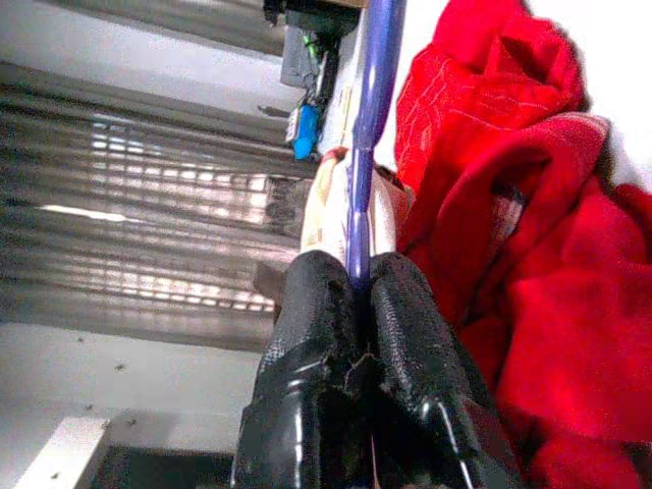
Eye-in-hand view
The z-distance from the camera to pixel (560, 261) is 17.6 cm.
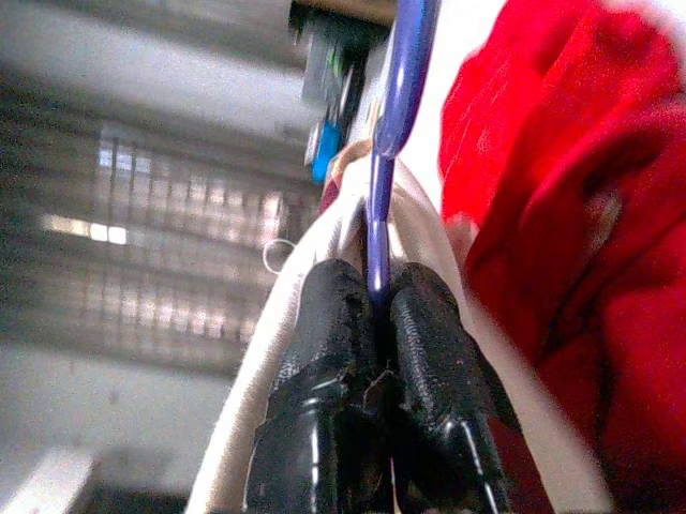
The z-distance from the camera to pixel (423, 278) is 8.5 cm.
